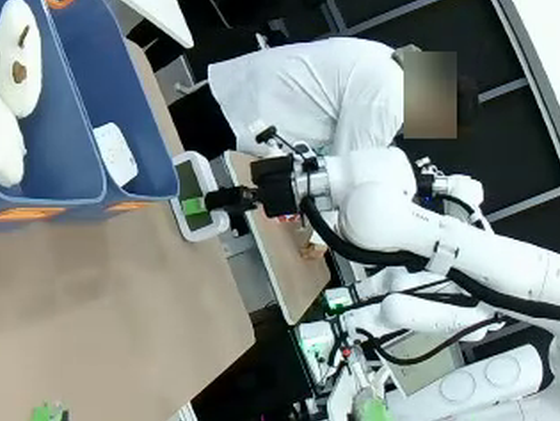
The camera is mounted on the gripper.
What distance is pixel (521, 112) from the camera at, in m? Pixel (521, 112) sits 4.319 m from the camera.
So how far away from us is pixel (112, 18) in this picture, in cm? Pixel (112, 18) lies at roughly 77.5 cm from the camera.
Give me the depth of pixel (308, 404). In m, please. The distance from the camera to pixel (308, 404) is 1.993 m.
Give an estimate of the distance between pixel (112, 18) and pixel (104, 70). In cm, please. The 3D distance between pixel (112, 18) and pixel (104, 70) comes to 6.8 cm.
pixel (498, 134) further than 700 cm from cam no
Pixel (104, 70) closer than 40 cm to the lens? no
